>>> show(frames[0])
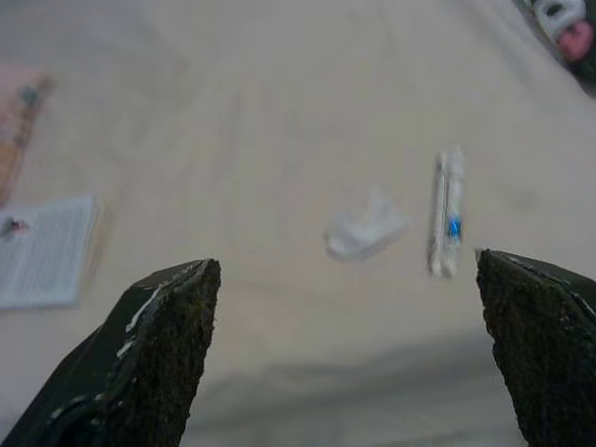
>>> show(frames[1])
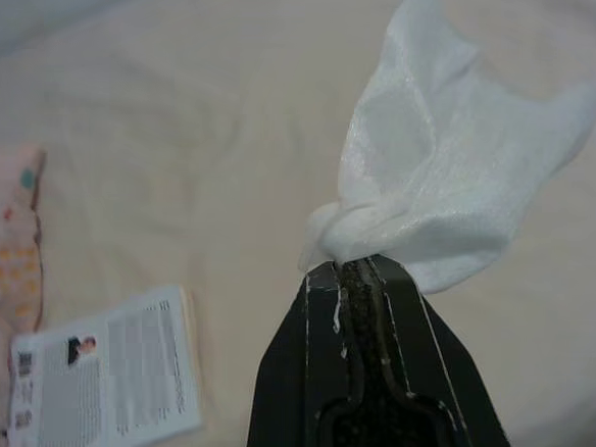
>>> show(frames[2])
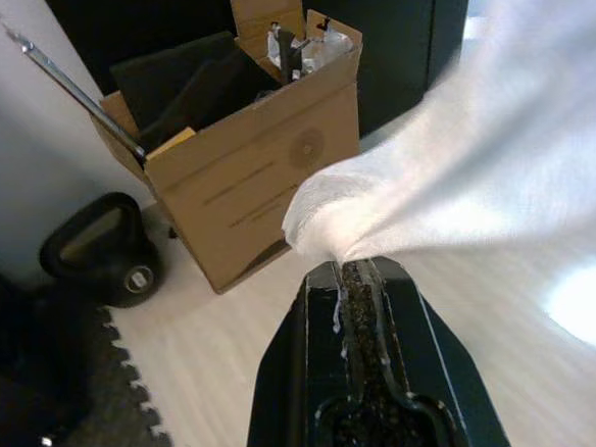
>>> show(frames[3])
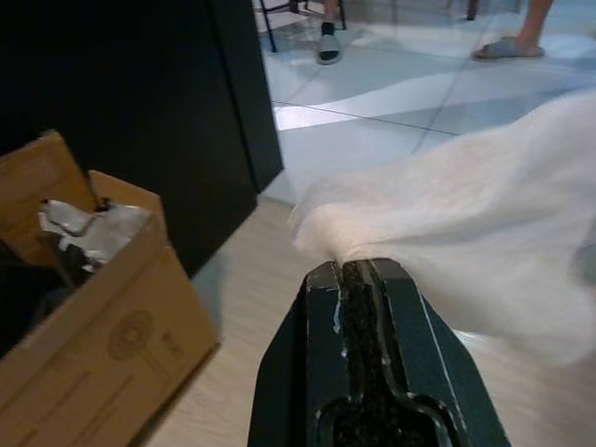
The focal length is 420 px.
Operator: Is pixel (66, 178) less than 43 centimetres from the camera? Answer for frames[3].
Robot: No.
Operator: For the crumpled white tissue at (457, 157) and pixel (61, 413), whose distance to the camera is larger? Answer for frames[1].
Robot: Pixel (61, 413).
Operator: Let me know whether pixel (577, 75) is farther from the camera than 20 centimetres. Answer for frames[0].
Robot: Yes.
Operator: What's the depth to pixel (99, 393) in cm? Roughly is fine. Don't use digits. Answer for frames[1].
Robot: Forty centimetres.
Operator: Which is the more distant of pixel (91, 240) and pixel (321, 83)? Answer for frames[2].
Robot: Pixel (91, 240).
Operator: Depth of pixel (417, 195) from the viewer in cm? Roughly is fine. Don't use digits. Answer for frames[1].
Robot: Eleven centimetres.
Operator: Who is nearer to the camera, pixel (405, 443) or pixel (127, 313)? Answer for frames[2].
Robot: Pixel (405, 443).
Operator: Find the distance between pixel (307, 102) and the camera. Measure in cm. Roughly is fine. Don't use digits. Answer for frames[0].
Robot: Fifty-five centimetres.
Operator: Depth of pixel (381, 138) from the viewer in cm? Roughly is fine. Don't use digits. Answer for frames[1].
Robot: Twelve centimetres.
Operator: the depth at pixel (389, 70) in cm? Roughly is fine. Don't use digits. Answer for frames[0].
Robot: Fifty-four centimetres.
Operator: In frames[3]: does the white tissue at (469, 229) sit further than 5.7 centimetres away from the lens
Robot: Yes.
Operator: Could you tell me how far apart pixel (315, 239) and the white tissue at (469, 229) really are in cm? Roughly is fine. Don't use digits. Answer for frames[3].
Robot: Four centimetres.
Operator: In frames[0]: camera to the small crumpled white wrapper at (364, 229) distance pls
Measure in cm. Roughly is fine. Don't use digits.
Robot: Forty-three centimetres.
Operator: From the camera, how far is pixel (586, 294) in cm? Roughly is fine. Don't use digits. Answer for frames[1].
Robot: Thirty-three centimetres.
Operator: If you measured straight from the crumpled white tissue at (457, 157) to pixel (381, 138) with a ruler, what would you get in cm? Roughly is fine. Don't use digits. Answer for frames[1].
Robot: Two centimetres.
